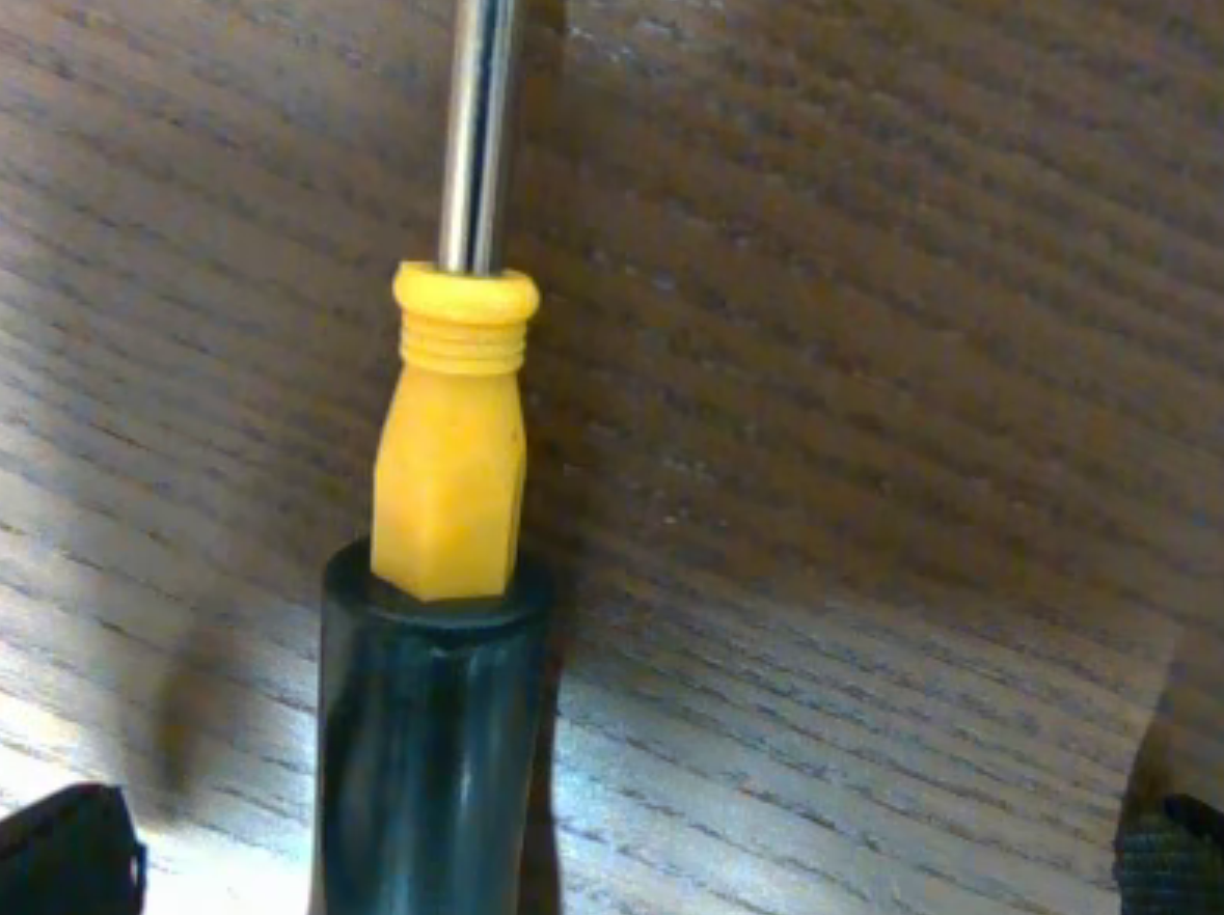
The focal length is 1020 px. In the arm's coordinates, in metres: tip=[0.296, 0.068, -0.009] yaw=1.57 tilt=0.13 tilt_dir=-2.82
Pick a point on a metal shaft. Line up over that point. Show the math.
Metal shaft: at (490, 119)
Going straight down, the gripper lands at: (625, 820)
Gap right in the picture ~ -0.010 m
Gap up in the picture ~ 0.064 m
Picture right, in the arm's axes = (cos(yaw), sin(yaw)) = (cos(1.57), sin(1.57)) = (0.001, 1.000)
Picture up, in the arm's axes = (-sin(yaw), cos(yaw)) = (-1.000, 0.001)
Move = gap right * picture right + gap up * picture up = -0.010 * (0.001, 1.000) + 0.064 * (-1.000, 0.001) = (-0.064, -0.010) m
Goal = tip + move = (0.296, 0.068) + (-0.064, -0.010) = (0.232, 0.058) m
Length of the move = sqrt((-0.064)**2 + (-0.010)**2) = 0.065 m
Lined up before the move (within 0.02 m)? 0.065 >= 0.02, so no
